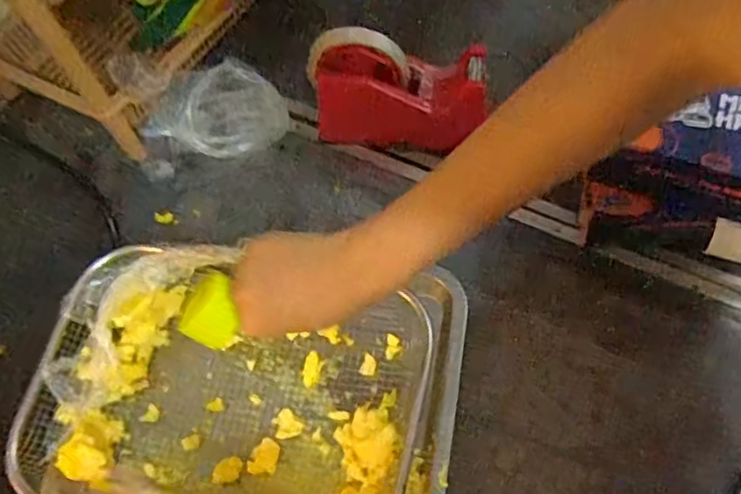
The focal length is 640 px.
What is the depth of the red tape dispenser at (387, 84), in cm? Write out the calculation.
Endpoints: (308, 78), (489, 101)
Real size ≈ 16.7 cm
Size in the image = sqrt((489 - 308)^2 + (101 - 78)^2) = 182 px
Distance from the camera = focal length * real size / size in the image = 640 * 16.7 / 182 = 58.7 cm
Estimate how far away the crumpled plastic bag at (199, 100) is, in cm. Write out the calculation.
Endpoints: (119, 88), (282, 96)
Real size ≈ 15.7 cm
Size in the image = sqrt((282 - 119)^2 + (96 - 88)^2) = 163 px
Distance from the camera = focal length * real size / size in the image = 640 * 15.7 / 163 = 61.6 cm
